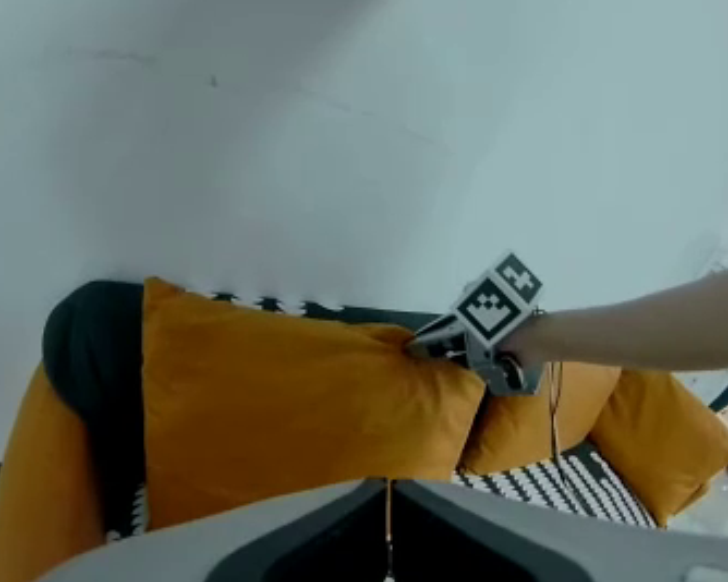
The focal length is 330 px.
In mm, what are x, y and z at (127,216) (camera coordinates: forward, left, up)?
(365, 295, 96)

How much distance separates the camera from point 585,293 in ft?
2.735

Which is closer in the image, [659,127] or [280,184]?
[280,184]

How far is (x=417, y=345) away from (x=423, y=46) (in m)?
0.386

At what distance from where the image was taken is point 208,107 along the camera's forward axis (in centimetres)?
33.6

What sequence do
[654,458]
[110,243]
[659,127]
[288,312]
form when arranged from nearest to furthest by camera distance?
[110,243]
[288,312]
[659,127]
[654,458]

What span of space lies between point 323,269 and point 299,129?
0.206 metres

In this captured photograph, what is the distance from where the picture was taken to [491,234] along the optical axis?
58.2 centimetres

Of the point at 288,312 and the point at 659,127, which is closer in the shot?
the point at 288,312

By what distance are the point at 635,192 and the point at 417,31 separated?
68.1 cm

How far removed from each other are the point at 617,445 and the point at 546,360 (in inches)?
35.32

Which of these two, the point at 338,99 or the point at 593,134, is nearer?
the point at 338,99

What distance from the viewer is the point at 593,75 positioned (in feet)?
1.458

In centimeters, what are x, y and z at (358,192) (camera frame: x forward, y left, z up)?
(45.6, 0.8, 13.8)

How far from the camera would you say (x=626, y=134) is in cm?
54.1

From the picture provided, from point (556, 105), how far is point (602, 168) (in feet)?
0.719

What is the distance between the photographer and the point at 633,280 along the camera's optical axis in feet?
2.986

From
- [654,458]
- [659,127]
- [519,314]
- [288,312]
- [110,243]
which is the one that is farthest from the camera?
[654,458]

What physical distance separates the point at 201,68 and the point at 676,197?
118.6 cm

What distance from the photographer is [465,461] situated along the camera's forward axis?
686mm

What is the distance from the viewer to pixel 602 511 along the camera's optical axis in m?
0.652

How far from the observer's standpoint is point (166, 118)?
0.325m

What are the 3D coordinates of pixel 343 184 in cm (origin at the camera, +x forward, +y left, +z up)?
(44.1, 2.9, 14.6)
